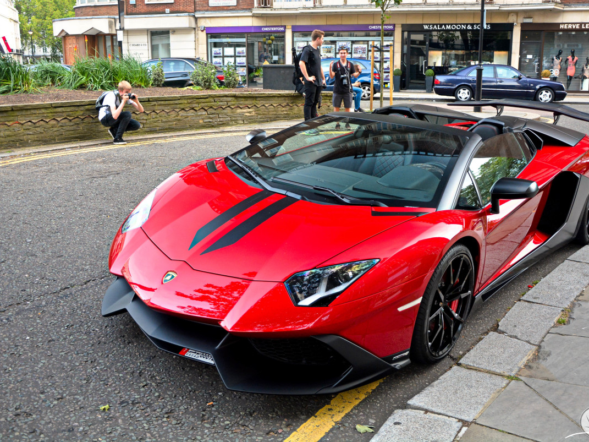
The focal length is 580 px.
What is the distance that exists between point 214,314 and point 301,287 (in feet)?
1.27

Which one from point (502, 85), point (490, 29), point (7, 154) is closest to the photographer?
point (7, 154)

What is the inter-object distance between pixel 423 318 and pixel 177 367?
1257 mm

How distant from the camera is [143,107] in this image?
11202 mm

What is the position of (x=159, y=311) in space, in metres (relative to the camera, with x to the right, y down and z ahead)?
(-0.61, 0.40, 2.61)

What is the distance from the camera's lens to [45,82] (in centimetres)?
1292

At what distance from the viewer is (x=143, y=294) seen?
2.70 metres

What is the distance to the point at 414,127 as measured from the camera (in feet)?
12.3

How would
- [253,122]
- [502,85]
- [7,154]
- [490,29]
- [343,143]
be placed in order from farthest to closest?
[490,29], [502,85], [253,122], [7,154], [343,143]

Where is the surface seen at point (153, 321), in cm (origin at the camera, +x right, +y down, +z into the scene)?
(-65, 46, 268)

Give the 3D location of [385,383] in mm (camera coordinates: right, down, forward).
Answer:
(462, 829, 2938)

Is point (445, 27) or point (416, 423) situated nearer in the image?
point (416, 423)

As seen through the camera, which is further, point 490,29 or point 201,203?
point 490,29

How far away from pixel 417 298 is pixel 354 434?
2.26 ft

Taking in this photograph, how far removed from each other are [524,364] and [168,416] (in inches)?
72.9

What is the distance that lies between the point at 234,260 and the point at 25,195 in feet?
14.8

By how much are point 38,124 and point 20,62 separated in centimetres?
322

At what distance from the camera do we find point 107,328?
3.32 metres

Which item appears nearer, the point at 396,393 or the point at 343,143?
the point at 396,393

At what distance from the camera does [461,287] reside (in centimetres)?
319

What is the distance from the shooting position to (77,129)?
10240 millimetres

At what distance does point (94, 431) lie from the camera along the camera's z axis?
243 cm

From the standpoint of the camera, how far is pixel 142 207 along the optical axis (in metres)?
3.58
